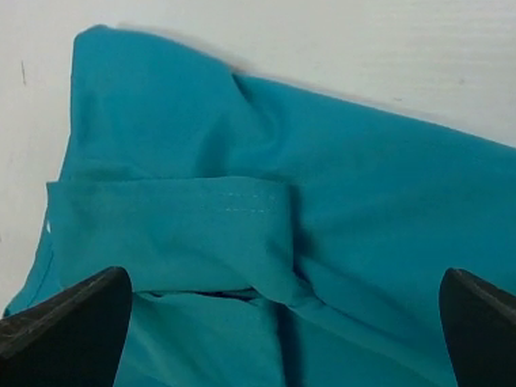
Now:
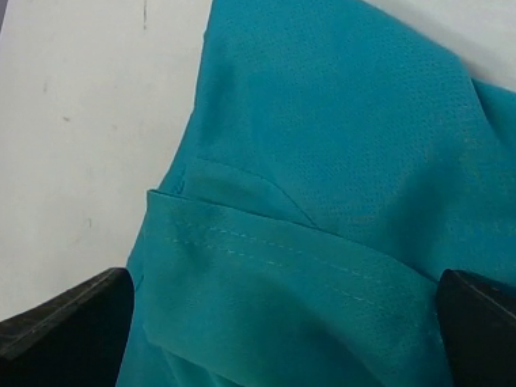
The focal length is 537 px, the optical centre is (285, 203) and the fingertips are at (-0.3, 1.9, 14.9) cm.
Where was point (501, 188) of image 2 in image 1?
[254, 129]
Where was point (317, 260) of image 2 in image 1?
[162, 197]
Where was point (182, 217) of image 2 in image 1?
[73, 194]
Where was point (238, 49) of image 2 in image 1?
[95, 81]
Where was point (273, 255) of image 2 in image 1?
[138, 203]
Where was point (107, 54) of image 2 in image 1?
out of view
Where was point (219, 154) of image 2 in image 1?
[92, 152]
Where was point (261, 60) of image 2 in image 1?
[111, 85]
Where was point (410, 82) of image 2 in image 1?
[199, 82]
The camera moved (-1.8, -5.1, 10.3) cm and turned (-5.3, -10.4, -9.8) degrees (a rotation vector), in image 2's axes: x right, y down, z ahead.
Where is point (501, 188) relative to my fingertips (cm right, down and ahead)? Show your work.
Match in image 1: (254, 129)
Lens distortion: small
Without the rotation = (254, 129) rotated by (5.3, 10.4, 9.8) degrees = (370, 81)
Shift in x = 370 - 501 = -131 px
Pixels from centre = 370 - 285 = 85 px
Depth = (focal length * move right - pixels from centre * move ahead) / shift = (537 * (-1.8) - 85 * 10.3) / (-131) = (-966.6 - 875.5) / (-131) = -1842.1 / (-131) = 14.1 cm
Right of the camera = (x - centre x) * depth / focal length = (501 - 285) * 14.1 / 537 = 5.7 cm
Down from the camera = (y - centre y) * depth / focal length = (188 - 203) * 14.1 / 537 = -0.4 cm
Offset = (right, down, depth) - fingertips = (5.7, -0.4, 14.1) - (-0.3, 1.9, 14.9) = (6.0, -2.3, -0.8) cm
Would the fingertips close on that exact spot? no
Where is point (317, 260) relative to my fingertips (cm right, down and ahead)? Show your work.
Match in image 1: (162, 197)
Lens distortion: small
Without the rotation = (162, 197) rotated by (5.3, 10.4, 9.8) degrees = (268, 136)
Shift in y = 136 - 260 = -124 px
Pixels from centre = 136 - 203 = -67 px
Depth = (focal length * move down - pixels from centre * move ahead) / shift = (537 * (-5.1) - (-67) * 10.3) / (-124) = (-2738.7 - (-690.1)) / (-124) = -2048.6 / (-124) = 16.5 cm
Right of the camera = (x - centre x) * depth / focal length = (317 - 285) * 16.5 / 537 = 1.0 cm
Down from the camera = (y - centre y) * depth / focal length = (260 - 203) * 16.5 / 537 = 1.8 cm
Offset = (right, down, depth) - fingertips = (1.0, 1.8, 16.5) - (-0.3, 1.9, 14.9) = (1.3, -0.1, 1.6) cm
Would the fingertips close on that exact spot? maybe
